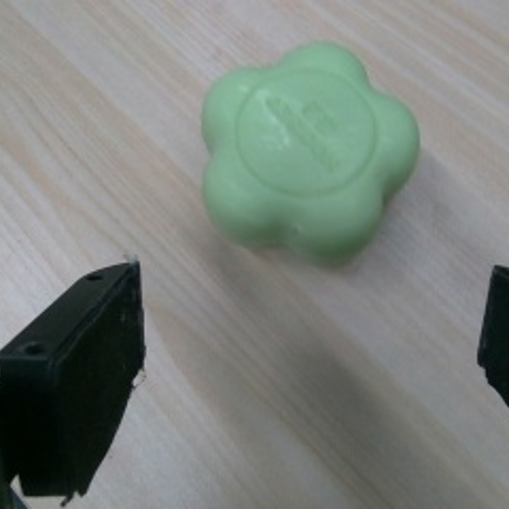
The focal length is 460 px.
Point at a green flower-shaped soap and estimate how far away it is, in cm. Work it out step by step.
Pixel: (312, 138)
Opposite edges: (204, 126), (411, 170)
Apparent size = sqrt((411 - 204)^2 + (170 - 126)^2) = 212 px
Real size ≈ 6.1 cm
Depth = focal length * real size / apparent size = 460 * 6.1 / 212 = 13.2 cm
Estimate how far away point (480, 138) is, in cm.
16.5
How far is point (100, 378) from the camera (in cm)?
7.6
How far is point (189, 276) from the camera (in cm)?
15.6
